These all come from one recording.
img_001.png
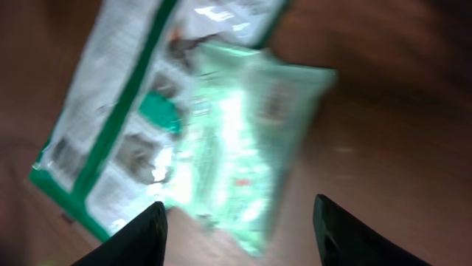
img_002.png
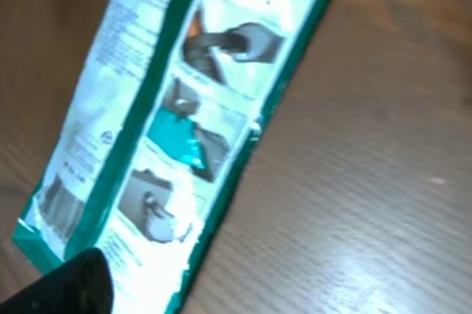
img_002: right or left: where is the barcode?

Left.

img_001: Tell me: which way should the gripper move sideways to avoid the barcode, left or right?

Right.

